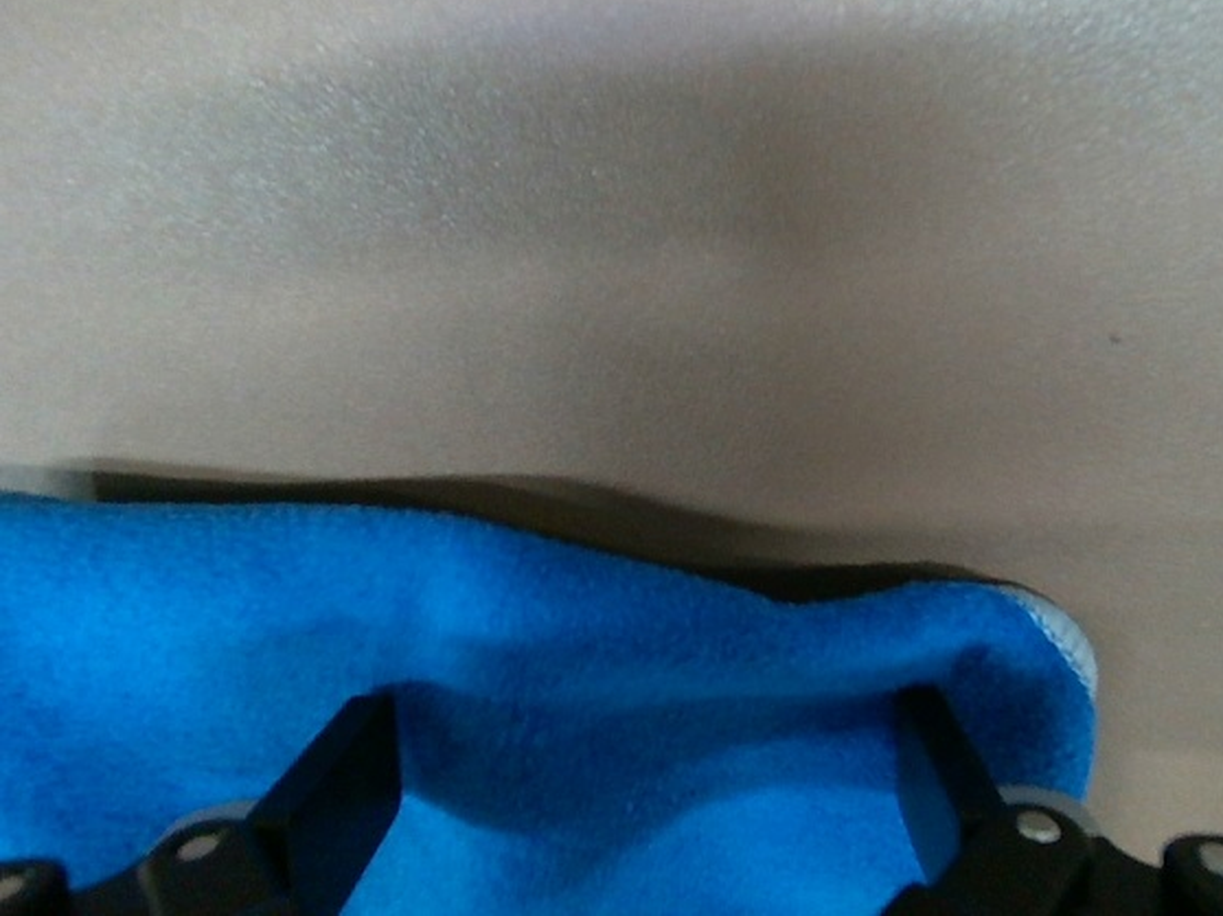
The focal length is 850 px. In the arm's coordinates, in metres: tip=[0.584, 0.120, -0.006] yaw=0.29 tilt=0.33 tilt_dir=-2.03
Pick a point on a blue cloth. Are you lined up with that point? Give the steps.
Blue cloth: pixel (641, 739)
Going straight down, the gripper lands at: (650, 702)
Offset right in the picture ≈ 0.005 m
Offset up in the picture ≈ 0.011 m, after correcting for the viewing angle (in raw pixels, the point is below the landing spot)
Picture right, in the arm's axes = (cos(yaw), sin(yaw)) = (cos(0.29), sin(0.29)) = (0.958, 0.286)
Picture up, in the arm's axes = (-sin(yaw), cos(yaw)) = (-0.286, 0.958)
Move = offset right · picture right + offset up · picture up = 0.005 · (0.958, 0.286) + 0.011 · (-0.286, 0.958) = (0.002, 0.012) m
Goal = tip + move = (0.584, 0.120) + (0.002, 0.012) = (0.586, 0.132) m
Distance to move = √(0.002² + 0.012²) = 0.012 m
Lined up (within 0.02 m)? 0.012 < 0.02, so yes
